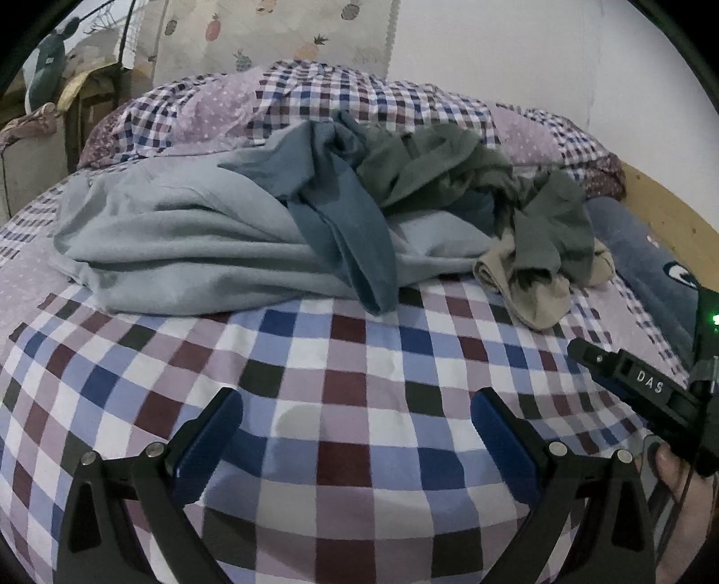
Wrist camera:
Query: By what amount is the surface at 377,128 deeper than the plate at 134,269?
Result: not in this picture
Query: Would you say the surface at 302,485 or the checked quilt at 360,373 is farther from the camera?
Result: the checked quilt at 360,373
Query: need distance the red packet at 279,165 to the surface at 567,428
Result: not in view
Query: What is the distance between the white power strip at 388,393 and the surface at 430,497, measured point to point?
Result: no white power strip in view
